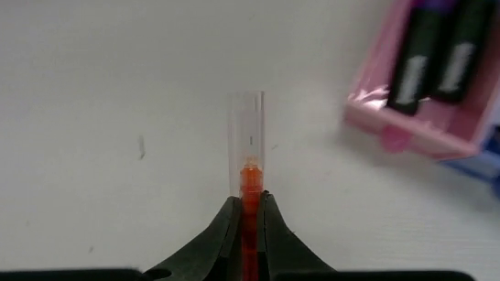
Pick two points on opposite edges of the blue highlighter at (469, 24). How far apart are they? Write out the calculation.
True size ≈ 2.4 cm
Opposite edges: (452, 19), (487, 31)
Size in the image = √((487 - 452)² + (31 - 19)²) = 37 px
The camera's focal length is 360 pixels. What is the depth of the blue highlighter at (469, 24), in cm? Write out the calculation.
Depth = focal length × true size / size in the image = 360 × 2.4 / 37 = 23.4 cm
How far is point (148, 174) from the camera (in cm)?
29.7
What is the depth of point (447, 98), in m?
0.248
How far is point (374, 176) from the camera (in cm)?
26.9
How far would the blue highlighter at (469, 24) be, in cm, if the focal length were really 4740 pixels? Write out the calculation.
Depth = focal length × true size / size in the image = 4740 × 2.4 / 37 = 307.5 cm
